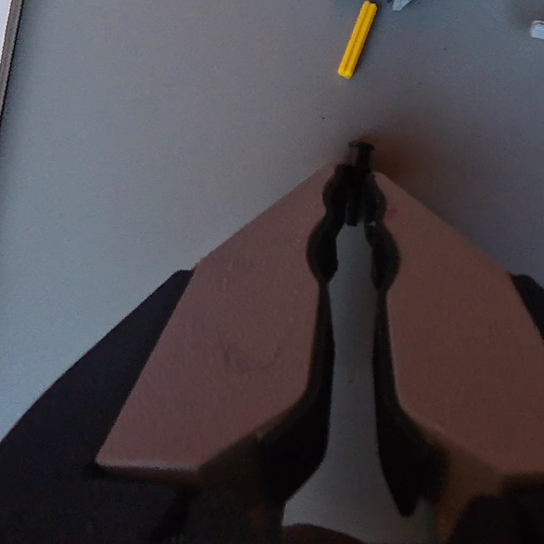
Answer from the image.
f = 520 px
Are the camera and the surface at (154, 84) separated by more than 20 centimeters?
No.

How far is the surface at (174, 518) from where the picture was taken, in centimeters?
6.5 centimeters.

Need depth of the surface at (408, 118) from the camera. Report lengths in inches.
5.9 inches.

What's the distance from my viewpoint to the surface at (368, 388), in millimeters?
153 millimeters.

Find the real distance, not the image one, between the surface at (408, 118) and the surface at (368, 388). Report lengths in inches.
3.2 inches.

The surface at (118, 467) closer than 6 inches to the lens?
Yes.

